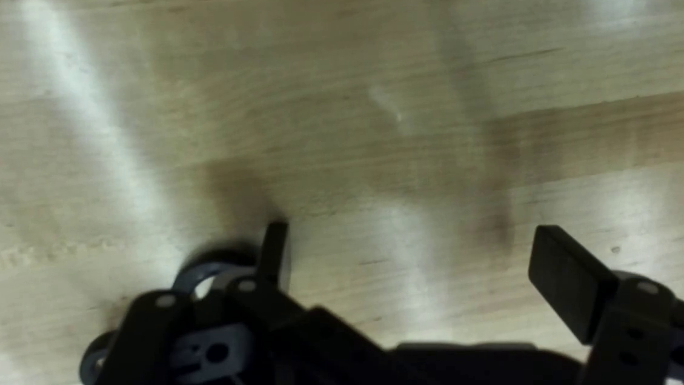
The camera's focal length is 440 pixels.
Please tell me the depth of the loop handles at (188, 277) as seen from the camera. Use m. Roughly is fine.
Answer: 0.15 metres
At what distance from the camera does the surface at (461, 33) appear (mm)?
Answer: 138 millimetres
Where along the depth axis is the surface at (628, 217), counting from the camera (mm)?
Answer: 171 millimetres
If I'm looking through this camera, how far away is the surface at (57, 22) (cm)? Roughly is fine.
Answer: 12 centimetres
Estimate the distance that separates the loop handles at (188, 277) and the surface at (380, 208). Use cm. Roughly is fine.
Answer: 7 centimetres
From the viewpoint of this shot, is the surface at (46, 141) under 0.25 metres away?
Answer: Yes
